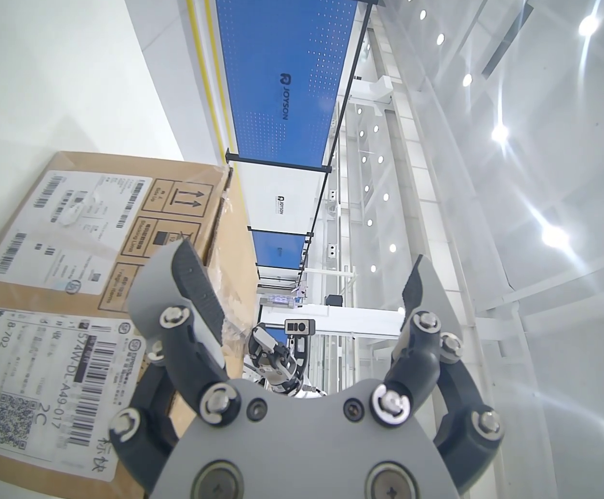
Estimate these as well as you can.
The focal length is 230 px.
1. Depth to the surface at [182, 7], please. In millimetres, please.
Roughly 1286 millimetres.
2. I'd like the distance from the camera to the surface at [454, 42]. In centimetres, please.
It's roughly 561.5 centimetres from the lens.
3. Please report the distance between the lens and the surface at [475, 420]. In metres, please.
The camera is 0.061 metres from the surface at [475, 420].
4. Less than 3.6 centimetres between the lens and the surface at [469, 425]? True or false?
False.
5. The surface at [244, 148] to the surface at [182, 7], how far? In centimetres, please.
The distance is about 122.2 centimetres.
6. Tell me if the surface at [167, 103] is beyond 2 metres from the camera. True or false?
False.
